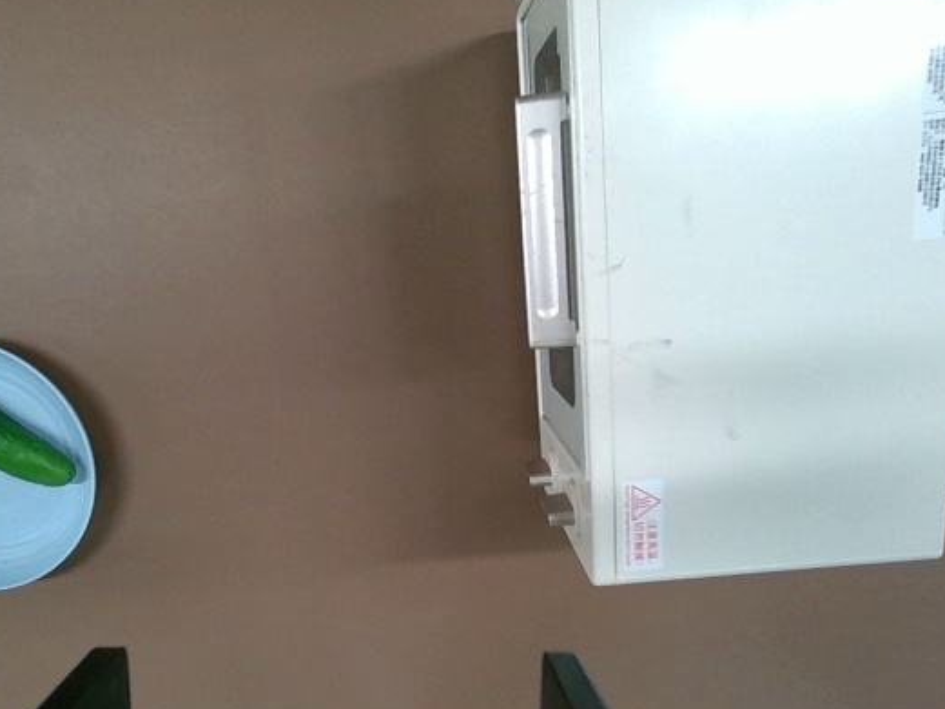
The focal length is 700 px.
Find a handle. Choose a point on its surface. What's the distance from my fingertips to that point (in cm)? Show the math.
Where the fingertips would meet: at (348, 652), depth ~ 15.5 cm
Handle: at (539, 111), depth ~ 36.0 cm
Ahead = object depth - fingertip depth = 36.0 - 15.5 = 20.5 cm
Right of the fingertips ~ 8.6 cm
Down from the fingertips ~ -20.9 cm
Straight-line distance = sqrt(ahead**2 + right**2 + down**2) = sqrt(20.5**2 + 8.6**2 + (-20.9)**2) = 30.5 cm
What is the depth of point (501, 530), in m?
0.617
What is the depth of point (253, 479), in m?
0.605
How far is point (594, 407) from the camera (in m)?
0.380
